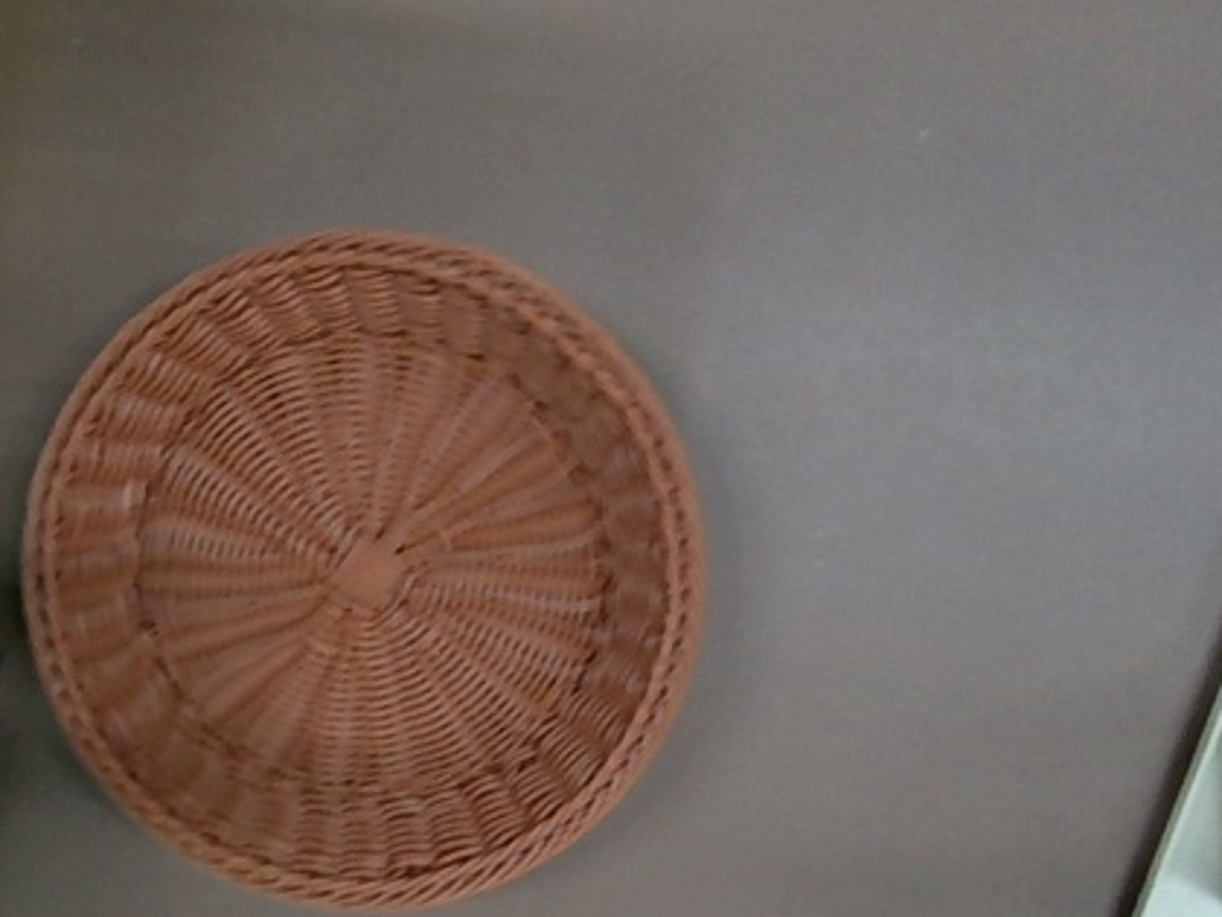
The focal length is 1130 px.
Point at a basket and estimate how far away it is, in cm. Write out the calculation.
Position in the image: (365, 534)
Edges: (24, 570), (702, 570)
Apparent size = 702 - 24 = 678 px
True size ≈ 29.0 cm
Depth = focal length · true size / apparent size = 1130 · 29.0 / 678 = 48.3 cm
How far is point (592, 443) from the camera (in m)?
0.500
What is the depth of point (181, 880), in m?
0.562
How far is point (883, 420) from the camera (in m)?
0.519
